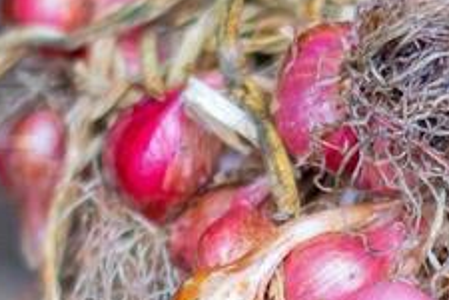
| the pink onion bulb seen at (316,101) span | 3 centimetres |
